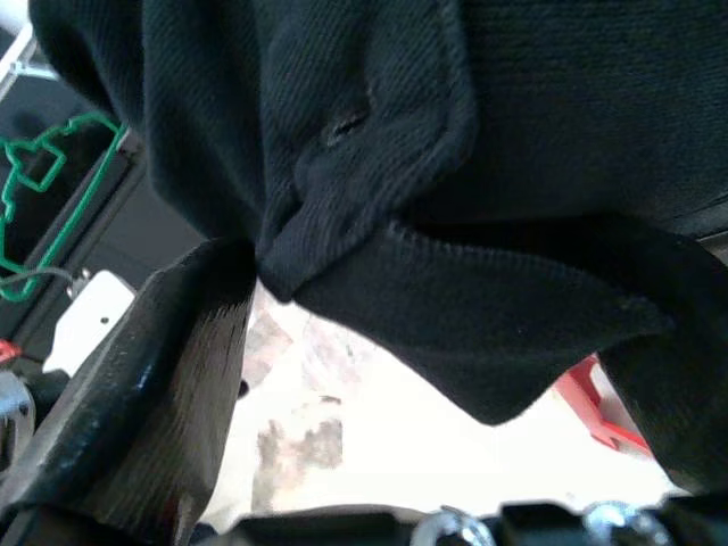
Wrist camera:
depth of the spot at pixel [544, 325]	6.5 cm
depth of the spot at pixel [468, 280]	6.0 cm
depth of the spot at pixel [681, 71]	6.1 cm
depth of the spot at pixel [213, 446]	7.3 cm
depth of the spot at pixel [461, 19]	5.5 cm
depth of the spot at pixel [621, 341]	7.7 cm
